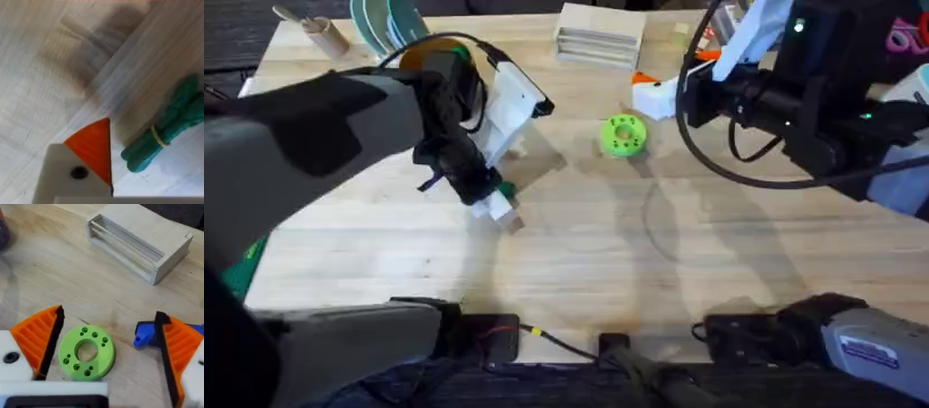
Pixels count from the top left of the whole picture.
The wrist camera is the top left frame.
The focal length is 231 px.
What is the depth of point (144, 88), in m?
0.191
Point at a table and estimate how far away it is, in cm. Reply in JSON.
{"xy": [23, 127], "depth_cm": 22.0}
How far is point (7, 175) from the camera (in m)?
0.255
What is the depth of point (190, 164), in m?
0.230
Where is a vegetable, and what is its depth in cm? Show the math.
Position in the image: (170, 124)
Opposite edges: (127, 167), (202, 91)
Span in the image = √((202 - 127)² + (167 - 91)²) = 107 px
Actual span ≈ 9.0 cm
Depth = focal length × actual span / span in the image = 231 × 9.0 / 107 = 19.4 cm
